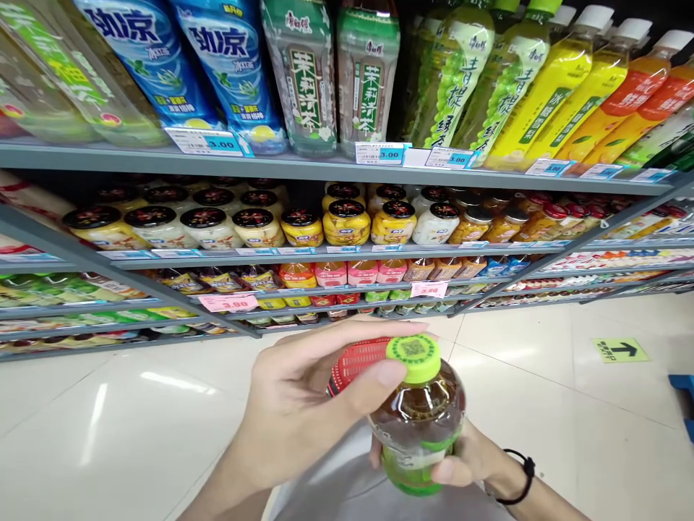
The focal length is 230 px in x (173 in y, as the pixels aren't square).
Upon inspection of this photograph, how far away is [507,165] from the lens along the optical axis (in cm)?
32.9

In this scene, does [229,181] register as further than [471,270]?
No

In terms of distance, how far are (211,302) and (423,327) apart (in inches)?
33.34

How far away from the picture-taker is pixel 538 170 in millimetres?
335

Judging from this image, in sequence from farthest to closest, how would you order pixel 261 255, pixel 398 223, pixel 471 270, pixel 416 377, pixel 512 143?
1. pixel 471 270
2. pixel 261 255
3. pixel 398 223
4. pixel 512 143
5. pixel 416 377

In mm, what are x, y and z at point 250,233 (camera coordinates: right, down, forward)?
(-190, -72, 527)

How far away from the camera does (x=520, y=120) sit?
272mm

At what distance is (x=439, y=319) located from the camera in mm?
1447

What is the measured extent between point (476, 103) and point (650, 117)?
27.5 centimetres

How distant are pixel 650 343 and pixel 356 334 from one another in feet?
9.00

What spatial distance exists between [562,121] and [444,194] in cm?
26.5

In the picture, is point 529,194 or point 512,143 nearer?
point 512,143

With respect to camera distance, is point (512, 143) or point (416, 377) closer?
point (416, 377)

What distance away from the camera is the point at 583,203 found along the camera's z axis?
511 millimetres

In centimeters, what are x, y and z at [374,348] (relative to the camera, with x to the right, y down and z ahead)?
(15.8, 63.5, 126.0)

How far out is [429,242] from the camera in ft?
1.86

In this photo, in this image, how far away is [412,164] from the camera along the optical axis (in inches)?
12.98

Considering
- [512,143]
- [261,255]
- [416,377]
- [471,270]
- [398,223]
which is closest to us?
[416,377]

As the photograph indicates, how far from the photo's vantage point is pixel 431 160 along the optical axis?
1.061ft

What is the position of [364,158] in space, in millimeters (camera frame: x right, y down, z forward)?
(27, -191, 327)

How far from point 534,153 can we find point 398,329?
1.430 ft

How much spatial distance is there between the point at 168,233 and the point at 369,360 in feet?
3.82

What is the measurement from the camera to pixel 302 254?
581mm
